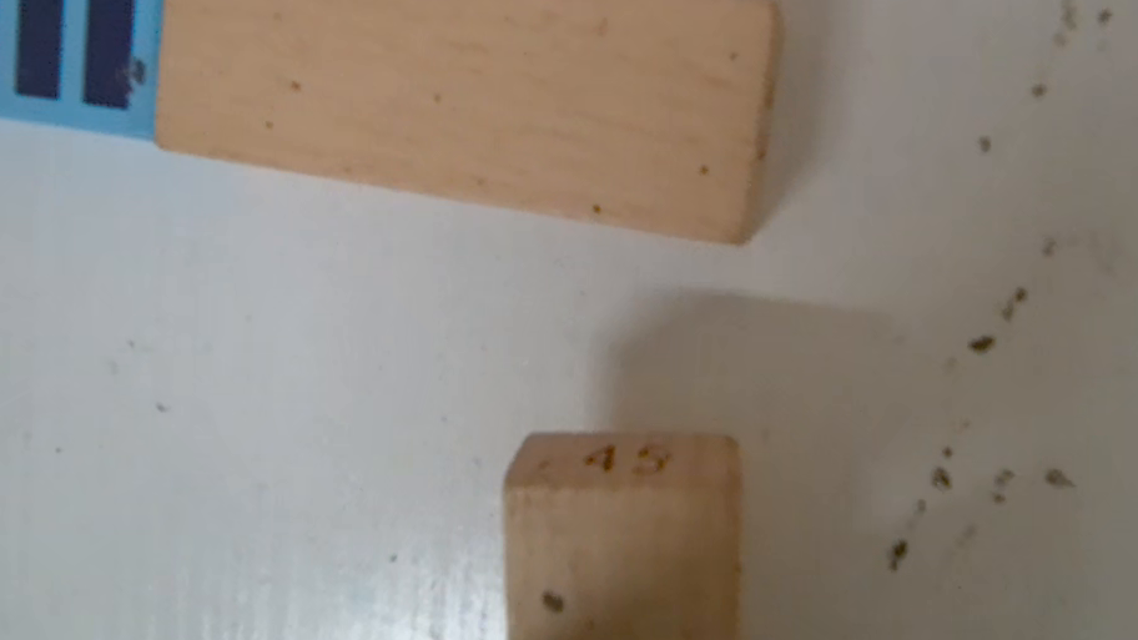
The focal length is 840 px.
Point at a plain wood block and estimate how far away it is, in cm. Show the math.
Location: (522, 90)
Opposite edges: (160, 61), (767, 122)
Apparent size = √((767 - 160)² + (122 - 61)²) = 610 px
Real size ≈ 7.6 cm
Distance = focal length × real size / apparent size = 840 × 7.6 / 610 = 10.5 cm
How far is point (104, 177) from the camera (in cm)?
12.6
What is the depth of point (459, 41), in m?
0.098
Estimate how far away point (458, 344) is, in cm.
11.6
